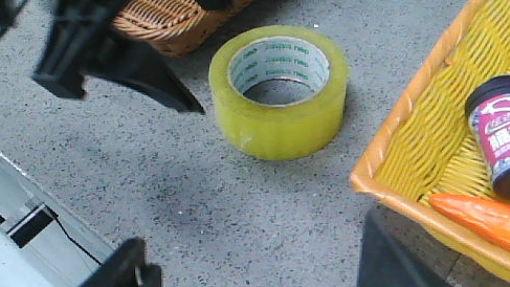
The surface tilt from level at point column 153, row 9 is 1 degree.
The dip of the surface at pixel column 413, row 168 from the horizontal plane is 59 degrees.
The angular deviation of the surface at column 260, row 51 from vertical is 2 degrees.
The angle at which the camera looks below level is 51 degrees.
